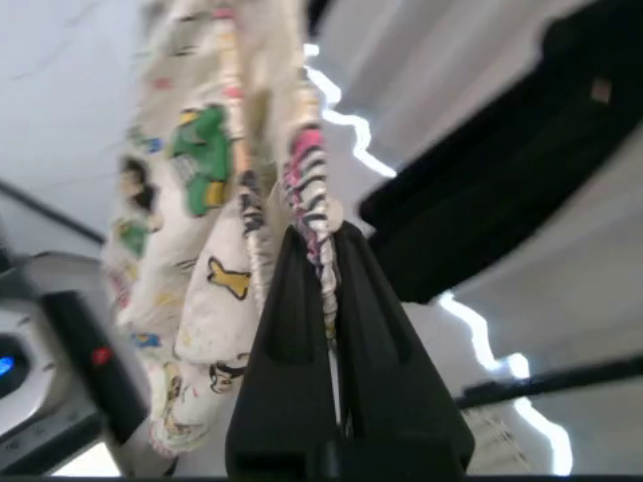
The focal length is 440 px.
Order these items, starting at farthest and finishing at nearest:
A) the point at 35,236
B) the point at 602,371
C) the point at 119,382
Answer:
the point at 35,236 → the point at 119,382 → the point at 602,371

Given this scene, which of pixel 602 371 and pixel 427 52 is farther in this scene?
pixel 427 52

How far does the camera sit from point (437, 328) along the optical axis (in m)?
1.304

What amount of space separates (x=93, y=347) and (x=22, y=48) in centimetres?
98.8

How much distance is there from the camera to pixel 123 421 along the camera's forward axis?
692 millimetres

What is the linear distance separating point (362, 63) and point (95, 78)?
0.791 m

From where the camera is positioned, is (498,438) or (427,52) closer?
(498,438)

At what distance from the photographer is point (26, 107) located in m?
1.103

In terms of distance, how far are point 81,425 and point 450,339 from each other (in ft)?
3.518

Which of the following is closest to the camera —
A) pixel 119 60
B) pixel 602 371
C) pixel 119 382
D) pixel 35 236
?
pixel 602 371

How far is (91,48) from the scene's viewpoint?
49.40 inches

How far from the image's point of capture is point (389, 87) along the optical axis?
1262 mm

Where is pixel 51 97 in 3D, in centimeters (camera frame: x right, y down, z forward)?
(-75.8, -40.5, 114.3)

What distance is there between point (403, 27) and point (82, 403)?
1.118m

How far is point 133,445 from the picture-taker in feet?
2.211

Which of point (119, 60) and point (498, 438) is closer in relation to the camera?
point (498, 438)

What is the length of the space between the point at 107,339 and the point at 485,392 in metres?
0.650

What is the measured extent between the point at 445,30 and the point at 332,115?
18.93 inches

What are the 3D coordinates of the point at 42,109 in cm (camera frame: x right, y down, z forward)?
(-76.8, -36.4, 111.6)

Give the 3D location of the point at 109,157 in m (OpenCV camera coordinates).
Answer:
(-0.584, -0.230, 1.137)

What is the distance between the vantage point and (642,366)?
1.761ft

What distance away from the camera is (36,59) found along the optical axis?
1.171m

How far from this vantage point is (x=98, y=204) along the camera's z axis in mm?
1072
